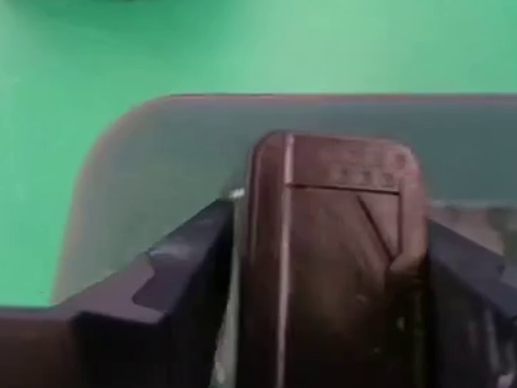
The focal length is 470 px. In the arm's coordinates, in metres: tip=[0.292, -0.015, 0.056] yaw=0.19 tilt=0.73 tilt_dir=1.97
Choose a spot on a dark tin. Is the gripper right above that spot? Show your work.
Dark tin: at (329, 259)
Going straight down, the gripper lands at: (296, 224)
Error right in the image: about 0.007 m
Error up in the image: about -0.011 m
Image right, in the arm's axes = (cos(yaw), sin(yaw)) = (cos(0.19), sin(0.19)) = (0.982, 0.189)
Image up, in the arm's axes = (-sin(yaw), cos(yaw)) = (-0.189, 0.982)
Move = error right * image right + error up * image up = 0.007 * (0.982, 0.189) + (-0.011) * (-0.189, 0.982) = (0.009, -0.009) m
Goal = tip + move = (0.292, -0.015) + (0.009, -0.009) = (0.301, -0.024) m
Distance to move = sqrt(0.009^2 + (-0.009)^2) = 0.013 m
Lined up (within 0.02 m)? 0.013 < 0.02, so yes
